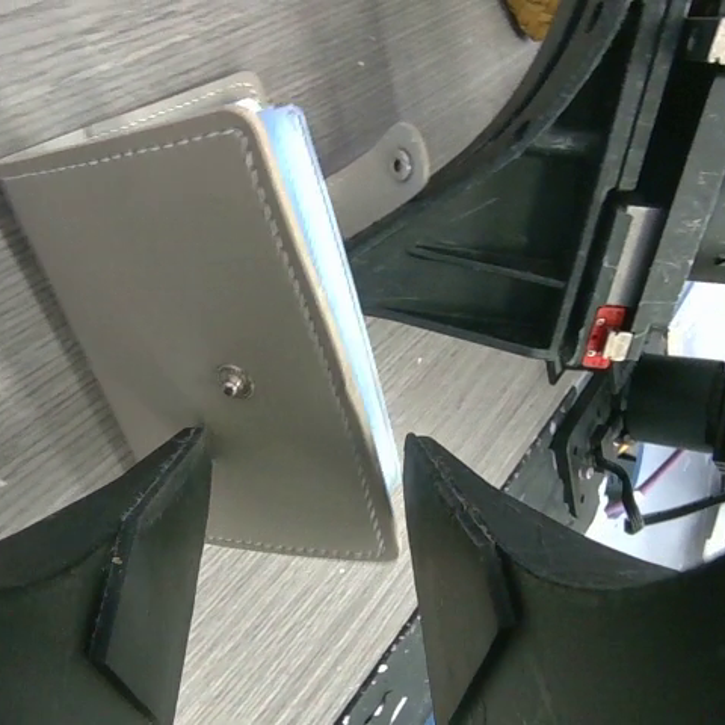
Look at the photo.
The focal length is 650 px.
Along the viewing direction, how far away is the grey cover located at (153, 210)?
129 mm.

Tell me the sideways offset of the grey cover relative to the end effector.
Left 29 mm.

